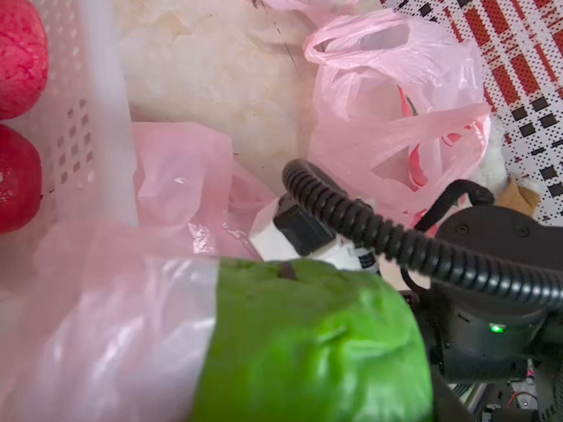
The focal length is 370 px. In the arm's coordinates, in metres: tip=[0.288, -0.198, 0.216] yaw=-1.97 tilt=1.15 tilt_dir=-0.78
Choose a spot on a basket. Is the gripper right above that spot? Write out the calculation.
Basket: pixel (77, 39)
Where the gripper would land: (283, 386)
Error right in the picture ≈ -0.068 m
Error up in the picture ≈ 0.169 m
Picture right, in the arm's axes = (cos(yaw), sin(yaw)) = (cos(-1.97), sin(-1.97)) = (-0.389, -0.921)
Picture up, in the arm's axes = (-sin(yaw), cos(yaw)) = (0.921, -0.389)
Move = error right · picture right + error up · picture up = -0.068 · (-0.389, -0.921) + 0.169 · (0.921, -0.389) = (0.182, -0.003) m
Target = tip + move = (0.288, -0.198) + (0.182, -0.003) = (0.470, -0.201) m
Distance to move = √(0.182² + (-0.003)²) = 0.182 m
Lined up (within 0.02 m)? 0.182 ≥ 0.02, so no
